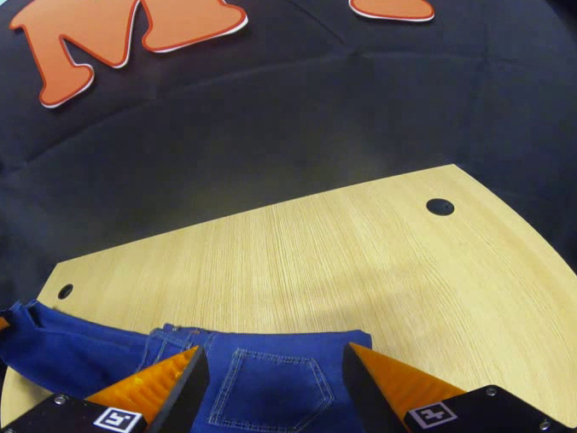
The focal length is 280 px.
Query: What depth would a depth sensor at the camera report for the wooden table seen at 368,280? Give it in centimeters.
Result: Approx. 38 centimetres
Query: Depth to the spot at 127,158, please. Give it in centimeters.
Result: Approx. 44 centimetres
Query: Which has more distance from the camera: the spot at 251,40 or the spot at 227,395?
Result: The spot at 251,40
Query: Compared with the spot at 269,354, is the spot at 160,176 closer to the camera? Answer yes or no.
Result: No
